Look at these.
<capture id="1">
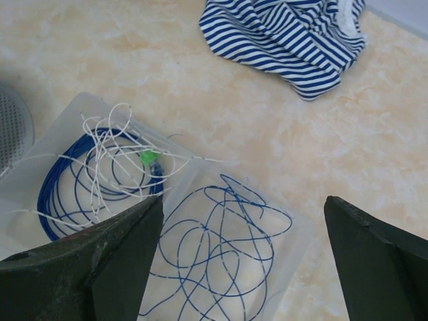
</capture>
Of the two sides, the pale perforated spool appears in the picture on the left.
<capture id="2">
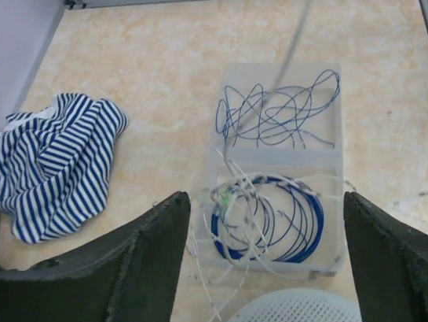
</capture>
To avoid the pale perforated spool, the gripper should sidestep left.
